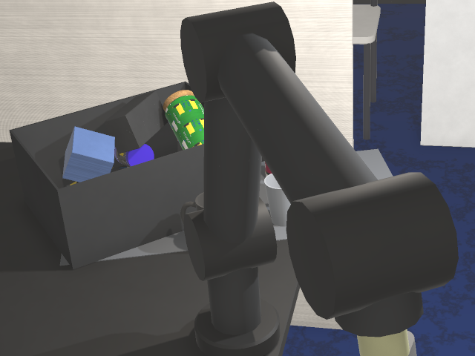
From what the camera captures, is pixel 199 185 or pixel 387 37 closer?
pixel 199 185

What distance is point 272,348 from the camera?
1368 mm

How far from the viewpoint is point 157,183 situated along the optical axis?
1619mm

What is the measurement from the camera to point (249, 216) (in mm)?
1236

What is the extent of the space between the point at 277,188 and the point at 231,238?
0.393m

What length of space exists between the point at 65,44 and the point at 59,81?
0.116m

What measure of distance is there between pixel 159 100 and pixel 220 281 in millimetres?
608

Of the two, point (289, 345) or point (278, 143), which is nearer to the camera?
point (278, 143)

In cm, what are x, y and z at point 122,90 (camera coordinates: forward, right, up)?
(236.3, -31.3, 24.0)

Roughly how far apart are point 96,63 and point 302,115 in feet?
5.129

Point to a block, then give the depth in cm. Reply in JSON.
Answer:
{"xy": [136, 122], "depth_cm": 171.6}

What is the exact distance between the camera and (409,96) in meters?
4.027

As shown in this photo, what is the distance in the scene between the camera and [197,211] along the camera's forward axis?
1.296 meters

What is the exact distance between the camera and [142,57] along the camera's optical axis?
2300mm

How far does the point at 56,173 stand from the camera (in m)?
1.841

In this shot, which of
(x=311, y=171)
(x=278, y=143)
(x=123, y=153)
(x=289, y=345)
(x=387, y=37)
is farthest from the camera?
(x=387, y=37)

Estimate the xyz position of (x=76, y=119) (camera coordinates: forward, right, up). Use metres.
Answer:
(1.813, -0.337, 0.124)

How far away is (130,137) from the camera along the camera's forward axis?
5.585ft
